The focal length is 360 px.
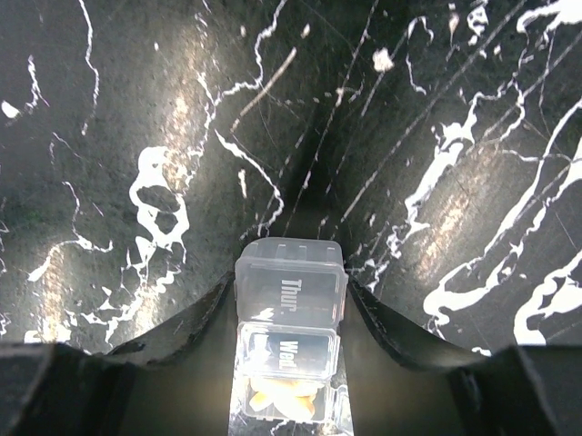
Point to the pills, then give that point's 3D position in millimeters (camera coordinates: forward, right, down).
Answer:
[277, 400], at (151, -7, 76)

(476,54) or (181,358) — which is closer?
(181,358)

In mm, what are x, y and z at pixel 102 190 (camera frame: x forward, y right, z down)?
(142, -77, -13)

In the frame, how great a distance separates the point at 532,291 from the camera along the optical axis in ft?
0.481

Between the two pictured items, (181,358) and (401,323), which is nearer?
(181,358)

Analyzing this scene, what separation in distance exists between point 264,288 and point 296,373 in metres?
0.041

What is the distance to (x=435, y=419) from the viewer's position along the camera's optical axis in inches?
2.18

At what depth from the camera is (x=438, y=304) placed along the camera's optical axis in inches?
6.03

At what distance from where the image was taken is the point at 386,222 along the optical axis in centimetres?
13.9

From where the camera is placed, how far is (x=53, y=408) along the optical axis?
0.038m

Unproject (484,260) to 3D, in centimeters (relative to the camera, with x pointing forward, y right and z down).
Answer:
(14.2, 7.6, 1.5)

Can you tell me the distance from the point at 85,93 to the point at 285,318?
0.110m

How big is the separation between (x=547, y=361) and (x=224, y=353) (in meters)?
0.097

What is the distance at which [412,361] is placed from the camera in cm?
7.5

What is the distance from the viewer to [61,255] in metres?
0.158

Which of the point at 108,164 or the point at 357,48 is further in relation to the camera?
the point at 108,164

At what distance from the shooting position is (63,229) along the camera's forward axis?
0.151 metres

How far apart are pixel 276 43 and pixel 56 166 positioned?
3.87 inches

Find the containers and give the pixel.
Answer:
(291,282)
